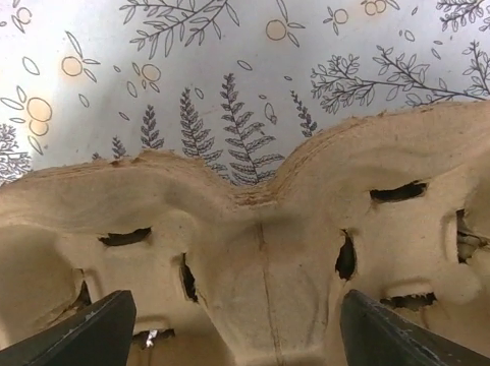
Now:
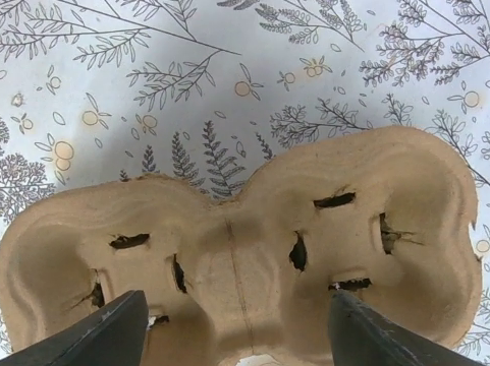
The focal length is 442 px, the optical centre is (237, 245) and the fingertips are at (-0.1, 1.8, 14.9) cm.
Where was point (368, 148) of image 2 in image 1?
[473, 131]
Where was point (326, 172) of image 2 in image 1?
[406, 162]
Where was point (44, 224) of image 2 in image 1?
[2, 223]
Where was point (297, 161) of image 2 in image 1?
[367, 145]
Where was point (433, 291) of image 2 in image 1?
out of view
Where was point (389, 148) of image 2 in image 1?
out of view
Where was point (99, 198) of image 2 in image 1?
[79, 191]
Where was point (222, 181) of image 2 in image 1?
[244, 154]
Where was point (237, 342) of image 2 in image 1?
out of view
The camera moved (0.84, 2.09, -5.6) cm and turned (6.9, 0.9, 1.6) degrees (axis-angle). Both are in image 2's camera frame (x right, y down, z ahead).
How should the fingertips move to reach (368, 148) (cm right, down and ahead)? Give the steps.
Match in image 1: (473, 131)
Lens distortion: small
With the camera's turn undone = (473, 131) rotated by (-6.9, -0.9, -1.6) degrees = (456, 181)
Shift in x = 456 - 368 = 88 px
Pixels from centre = 456 - 237 = 219 px
Depth = (focal length * move right - pixels from centre * move ahead) / shift = (442 * 0.84 - 219 * (-5.6)) / 88 = (371.28 - (-1226.4)) / 88 = 1597.68 / 88 = 18.2 cm
Right of the camera = (x - centre x) * depth / focal length = (368 - 237) * 18.2 / 442 = 5.4 cm
Down from the camera = (y - centre y) * depth / focal length = (148 - 245) * 18.2 / 442 = -4.0 cm
Offset = (right, down, depth) - fingertips = (5.4, -4.0, 18.2) - (-0.1, 1.8, 14.9) = (5.5, -5.8, 3.3) cm
Between the fingers? no
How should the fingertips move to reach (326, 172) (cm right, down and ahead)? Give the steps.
Match in image 1: (406, 162)
Lens distortion: small
With the camera's turn undone = (406, 162) rotated by (-6.9, -0.9, -1.6) degrees = (394, 212)
Shift in x = 394 - 326 = 68 px
Pixels from centre = 394 - 237 = 157 px
Depth = (focal length * move right - pixels from centre * move ahead) / shift = (442 * 0.84 - 157 * (-5.6)) / 68 = (371.28 - (-879.2)) / 68 = 1250.48 / 68 = 18.4 cm
Right of the camera = (x - centre x) * depth / focal length = (326 - 237) * 18.4 / 442 = 3.7 cm
Down from the camera = (y - centre y) * depth / focal length = (172 - 245) * 18.4 / 442 = -3.0 cm
Offset = (right, down, depth) - fingertips = (3.7, -3.0, 18.4) - (-0.1, 1.8, 14.9) = (3.8, -4.8, 3.5) cm
Between the fingers? no
